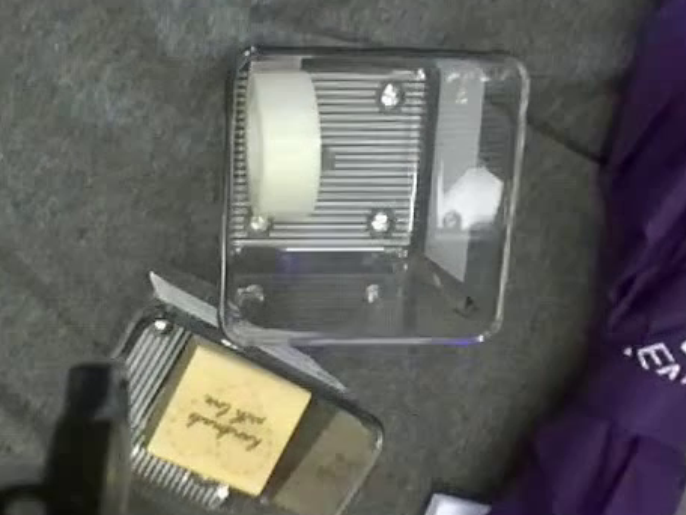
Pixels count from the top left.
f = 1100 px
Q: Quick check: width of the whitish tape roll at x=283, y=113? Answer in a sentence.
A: A grasp on the whitish tape roll at x=283, y=113 requires a jaw opening of about 0.028 m.
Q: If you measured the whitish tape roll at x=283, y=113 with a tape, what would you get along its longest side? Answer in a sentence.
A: Along its longest axis, the whitish tape roll at x=283, y=113 measures 0.052 m.
